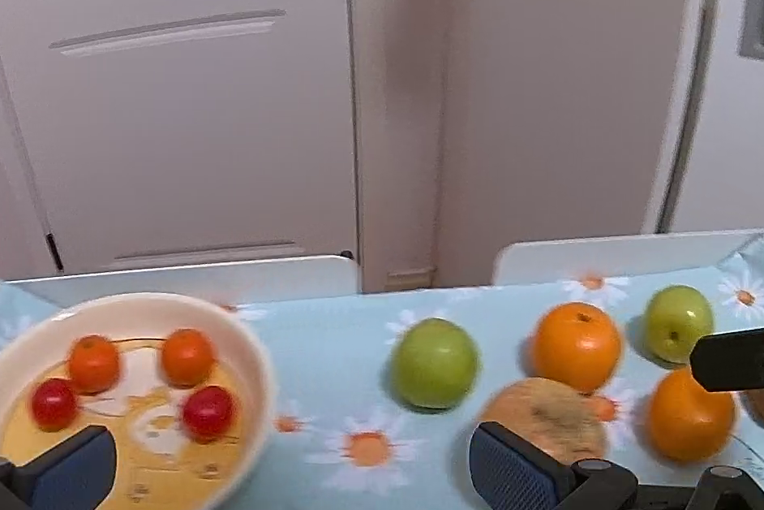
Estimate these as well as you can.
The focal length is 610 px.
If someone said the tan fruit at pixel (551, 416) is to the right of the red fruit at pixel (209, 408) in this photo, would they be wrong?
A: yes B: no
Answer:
B
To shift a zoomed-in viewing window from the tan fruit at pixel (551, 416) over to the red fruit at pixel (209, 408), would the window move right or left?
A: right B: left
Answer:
B
